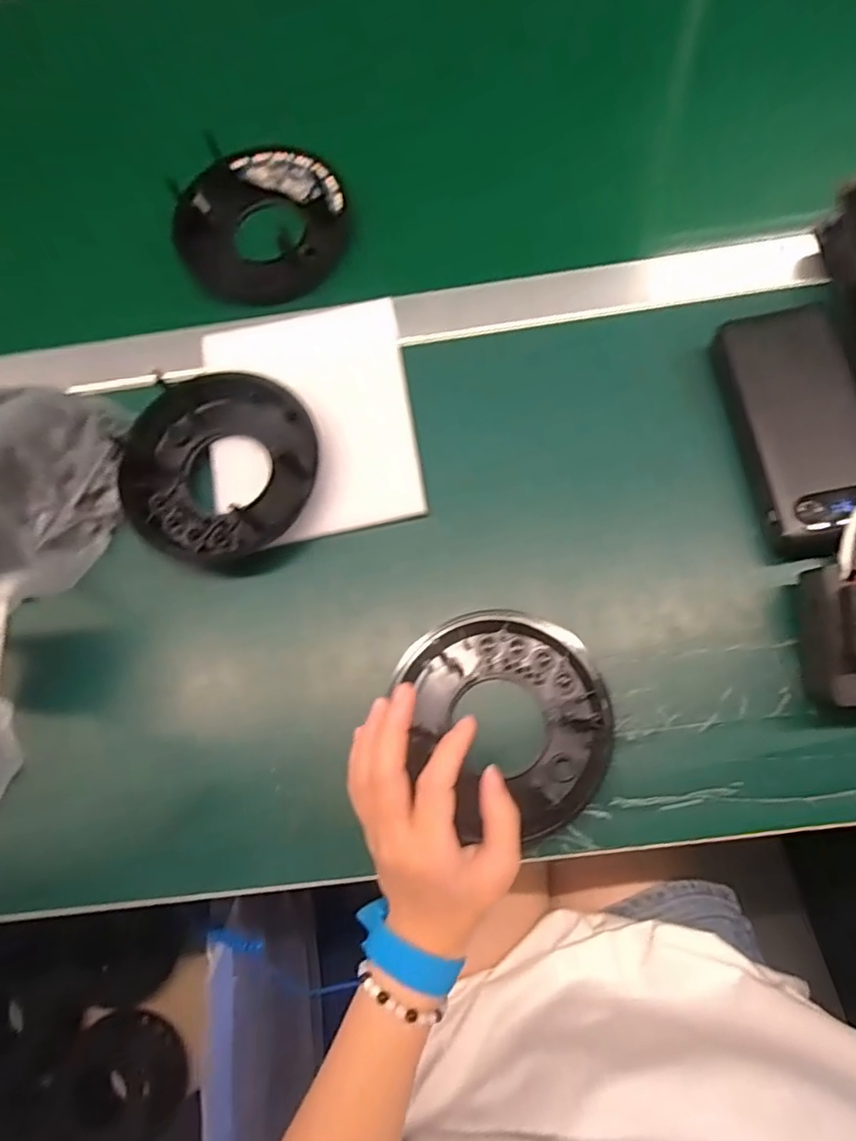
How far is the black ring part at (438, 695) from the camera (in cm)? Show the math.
Edge pixels: (525, 615), (527, 845)
Actual size ≈ 13.4 cm
Size in pixels = √((527 - 525)² + (845 - 615)²) = 230 px
Focal length ≈ 580 px
Depth = focal length × actual size / size in pixels = 580 × 13.4 / 230 = 33.8 cm
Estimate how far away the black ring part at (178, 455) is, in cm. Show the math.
Edge pixels: (117, 469), (318, 469)
Actual size ≈ 13.0 cm
Size in pixels = 318 - 117 = 201 px
Depth = focal length × actual size / size in pixels = 580 × 13.0 / 201 = 37.5 cm
